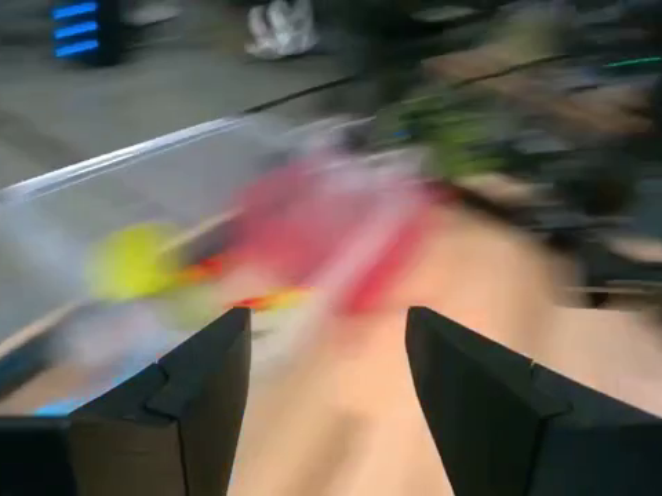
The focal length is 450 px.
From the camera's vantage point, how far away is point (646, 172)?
63.1cm

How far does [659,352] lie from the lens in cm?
55.3

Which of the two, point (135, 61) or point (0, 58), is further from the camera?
point (135, 61)

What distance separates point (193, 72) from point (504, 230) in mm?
3227

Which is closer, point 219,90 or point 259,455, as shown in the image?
point 259,455

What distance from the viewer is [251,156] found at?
434 mm

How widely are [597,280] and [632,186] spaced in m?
0.138

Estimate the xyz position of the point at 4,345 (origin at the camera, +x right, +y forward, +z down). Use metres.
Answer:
(-0.229, 0.292, 0.068)

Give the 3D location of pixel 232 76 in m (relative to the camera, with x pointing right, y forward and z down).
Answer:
(-0.784, 3.479, -1.357)

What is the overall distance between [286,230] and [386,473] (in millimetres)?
245

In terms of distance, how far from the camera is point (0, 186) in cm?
175.4

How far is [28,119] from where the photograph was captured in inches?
87.45

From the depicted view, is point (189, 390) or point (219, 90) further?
point (219, 90)

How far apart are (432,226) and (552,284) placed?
17.0 centimetres

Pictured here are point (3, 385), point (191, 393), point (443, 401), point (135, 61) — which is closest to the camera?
point (191, 393)

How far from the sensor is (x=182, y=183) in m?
0.365

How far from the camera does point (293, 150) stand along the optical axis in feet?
1.395

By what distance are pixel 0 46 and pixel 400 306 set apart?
363.8 cm

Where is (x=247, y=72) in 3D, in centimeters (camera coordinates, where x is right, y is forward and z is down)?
(-68.7, 360.8, -143.6)

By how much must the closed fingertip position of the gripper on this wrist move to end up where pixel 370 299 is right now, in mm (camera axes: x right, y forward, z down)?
(39, 355, 33)

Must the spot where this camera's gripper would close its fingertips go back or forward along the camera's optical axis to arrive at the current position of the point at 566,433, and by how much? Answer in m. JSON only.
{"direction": "back", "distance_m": 0.053}

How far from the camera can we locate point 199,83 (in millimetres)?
3188

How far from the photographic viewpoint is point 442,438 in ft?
0.295

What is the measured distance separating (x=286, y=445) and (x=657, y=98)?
615 millimetres

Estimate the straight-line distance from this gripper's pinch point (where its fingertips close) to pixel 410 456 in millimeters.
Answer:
280

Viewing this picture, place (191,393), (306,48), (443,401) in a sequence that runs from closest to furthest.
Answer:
1. (191,393)
2. (443,401)
3. (306,48)

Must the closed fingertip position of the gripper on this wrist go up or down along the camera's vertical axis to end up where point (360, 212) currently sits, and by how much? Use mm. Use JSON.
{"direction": "up", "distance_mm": 53}
